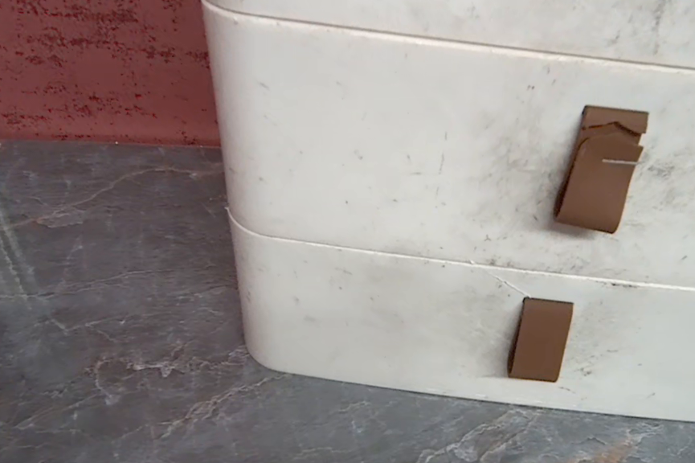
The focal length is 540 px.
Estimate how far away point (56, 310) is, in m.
0.281
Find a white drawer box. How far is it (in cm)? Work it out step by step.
Pixel: (391, 142)
Opposite edges: (588, 275), (614, 62)
Size in the image = √((614 - 588)² + (275 - 62)²) = 215 px
Real size ≈ 7.5 cm
Depth = focal length · real size / size in the image = 540 · 7.5 / 215 = 18.8 cm
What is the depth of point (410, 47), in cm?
16.5
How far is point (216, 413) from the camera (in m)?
0.244
